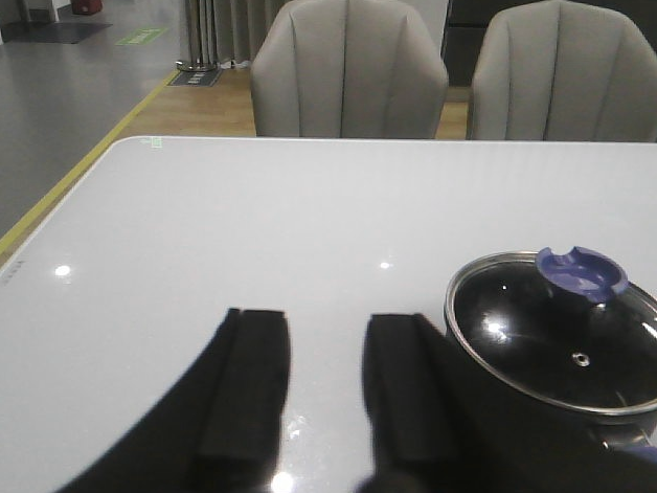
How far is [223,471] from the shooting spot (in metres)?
0.075

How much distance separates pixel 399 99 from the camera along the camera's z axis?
4.230 feet

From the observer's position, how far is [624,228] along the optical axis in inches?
26.52

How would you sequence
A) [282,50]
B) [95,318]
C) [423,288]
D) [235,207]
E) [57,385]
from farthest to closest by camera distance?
[282,50], [235,207], [423,288], [95,318], [57,385]

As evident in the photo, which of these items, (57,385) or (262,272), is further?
(262,272)

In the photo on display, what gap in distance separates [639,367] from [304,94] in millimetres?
1098

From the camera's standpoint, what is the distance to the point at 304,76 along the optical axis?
1.291 meters

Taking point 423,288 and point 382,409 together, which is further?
point 423,288

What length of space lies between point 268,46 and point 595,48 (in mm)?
804

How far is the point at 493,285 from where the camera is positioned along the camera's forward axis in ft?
1.412

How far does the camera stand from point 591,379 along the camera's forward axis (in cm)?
34.6

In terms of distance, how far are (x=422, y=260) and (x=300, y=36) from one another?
2.836 ft

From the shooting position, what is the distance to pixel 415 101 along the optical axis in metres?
1.262

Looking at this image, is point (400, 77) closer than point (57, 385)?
No

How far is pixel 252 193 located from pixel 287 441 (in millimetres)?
401

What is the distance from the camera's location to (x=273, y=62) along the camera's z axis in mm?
1219

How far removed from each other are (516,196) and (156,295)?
50.8 cm

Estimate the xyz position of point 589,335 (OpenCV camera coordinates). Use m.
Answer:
(0.187, 0.063, 0.373)

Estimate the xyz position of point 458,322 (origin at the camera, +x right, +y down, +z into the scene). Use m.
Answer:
(0.099, 0.058, 0.395)

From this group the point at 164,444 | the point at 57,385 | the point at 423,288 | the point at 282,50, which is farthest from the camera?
the point at 282,50

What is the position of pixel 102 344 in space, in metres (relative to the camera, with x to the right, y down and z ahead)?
(-0.209, 0.090, 0.484)

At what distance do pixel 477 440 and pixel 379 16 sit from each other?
1.334m

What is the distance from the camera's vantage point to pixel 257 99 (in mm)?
1234
